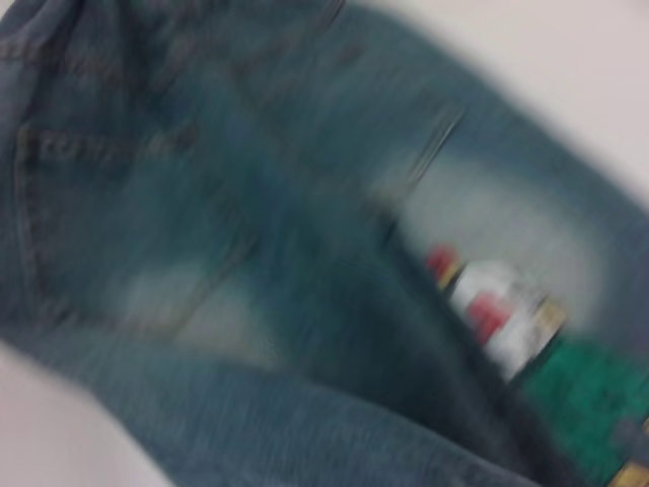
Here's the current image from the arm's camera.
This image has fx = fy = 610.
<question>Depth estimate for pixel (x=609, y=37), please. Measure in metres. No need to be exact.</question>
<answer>0.41 m</answer>
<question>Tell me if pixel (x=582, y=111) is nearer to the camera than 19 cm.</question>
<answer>Nope</answer>
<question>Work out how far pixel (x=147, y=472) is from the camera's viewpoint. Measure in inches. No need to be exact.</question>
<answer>10 in</answer>
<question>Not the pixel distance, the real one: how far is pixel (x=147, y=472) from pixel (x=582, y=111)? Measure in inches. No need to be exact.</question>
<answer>12 in</answer>
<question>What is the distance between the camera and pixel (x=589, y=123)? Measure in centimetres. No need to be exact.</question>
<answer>36 cm</answer>
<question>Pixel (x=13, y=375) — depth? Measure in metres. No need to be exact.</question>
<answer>0.30 m</answer>
